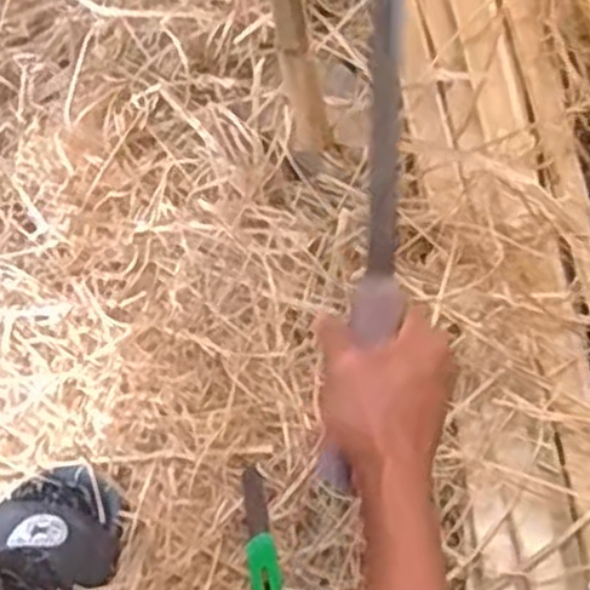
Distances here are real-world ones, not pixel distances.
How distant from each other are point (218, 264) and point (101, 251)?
110 mm

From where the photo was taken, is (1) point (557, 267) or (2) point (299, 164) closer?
(1) point (557, 267)

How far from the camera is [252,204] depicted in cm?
75.2

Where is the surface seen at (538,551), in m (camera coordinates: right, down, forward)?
(0.180, 0.190, 0.669)

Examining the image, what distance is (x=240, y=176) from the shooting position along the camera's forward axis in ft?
2.53

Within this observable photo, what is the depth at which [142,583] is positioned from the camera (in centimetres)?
68.9

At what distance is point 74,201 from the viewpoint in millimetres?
756

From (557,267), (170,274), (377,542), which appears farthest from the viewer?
(170,274)

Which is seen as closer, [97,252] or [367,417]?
[367,417]

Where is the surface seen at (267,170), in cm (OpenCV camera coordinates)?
(-2.5, -10.9, 77.7)

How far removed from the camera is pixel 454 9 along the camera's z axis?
2.425 feet

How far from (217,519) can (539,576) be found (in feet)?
0.81

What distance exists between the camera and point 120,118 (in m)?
0.75

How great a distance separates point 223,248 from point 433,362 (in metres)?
0.29

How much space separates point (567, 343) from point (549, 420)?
0.06 meters

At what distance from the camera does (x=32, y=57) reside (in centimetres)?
80.4

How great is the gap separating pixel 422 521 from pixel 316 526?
26.4 cm

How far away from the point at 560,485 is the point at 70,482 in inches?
15.03

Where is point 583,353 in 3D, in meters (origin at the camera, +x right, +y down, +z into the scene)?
(0.219, 0.044, 0.684)

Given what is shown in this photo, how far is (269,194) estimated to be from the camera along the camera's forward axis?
30.27 inches

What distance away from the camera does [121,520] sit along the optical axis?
704mm

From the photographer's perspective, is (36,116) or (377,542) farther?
(36,116)

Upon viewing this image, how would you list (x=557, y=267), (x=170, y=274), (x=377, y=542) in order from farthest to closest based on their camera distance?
(x=170, y=274)
(x=557, y=267)
(x=377, y=542)
